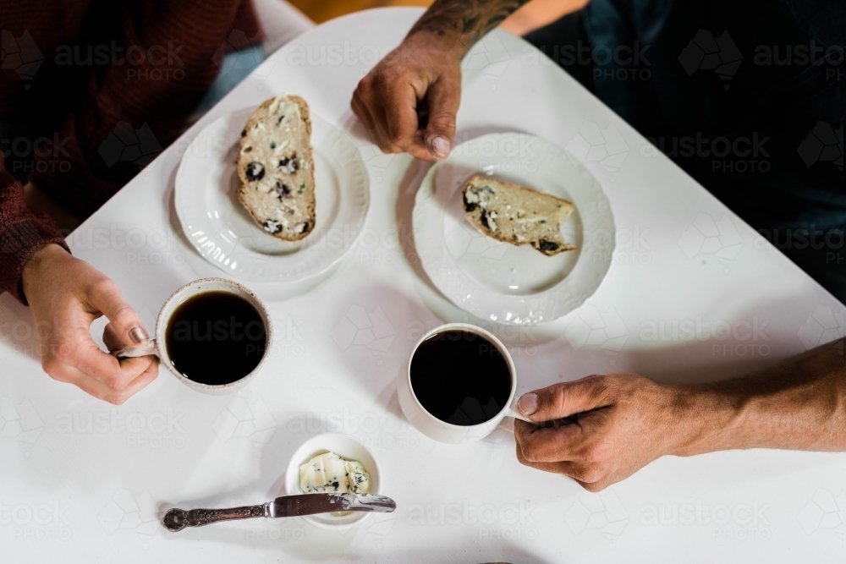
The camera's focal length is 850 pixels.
(1) Tell me the distance between the camera and the small white bowl at pixel (343, 451).
Solution: around 667 mm
(2) Camera-to-white coffee mug at pixel (168, 312) range?
Solution: around 620 mm
(3) Compute the depth difference, the white ceramic plate at pixel (505, 263) minus the butter knife at pixel (282, 509).
Solution: around 129 mm
(4) whether the surface at (666, 40) is farther from the viewer than the surface at (547, 448)
Solution: yes
(5) Could you work out the distance between the butter knife at pixel (282, 509) and the slice of artisan bread at pixel (278, 168)?
Solution: around 293 mm
